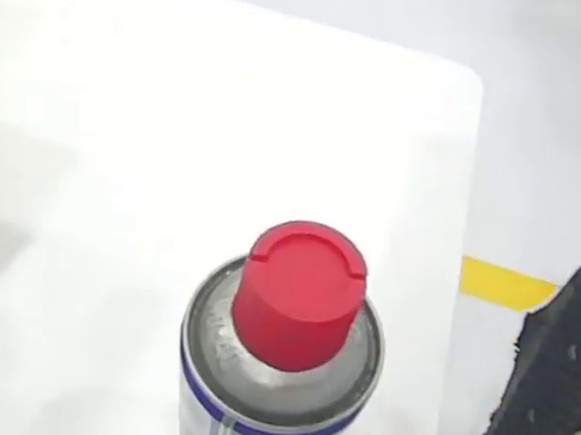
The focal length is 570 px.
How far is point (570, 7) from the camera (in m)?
1.869
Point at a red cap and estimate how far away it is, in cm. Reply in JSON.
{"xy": [298, 296], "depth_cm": 14.8}
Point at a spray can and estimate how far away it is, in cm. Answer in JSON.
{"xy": [283, 352], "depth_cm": 15.8}
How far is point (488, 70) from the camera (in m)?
1.612
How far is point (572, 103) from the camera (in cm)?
155.9
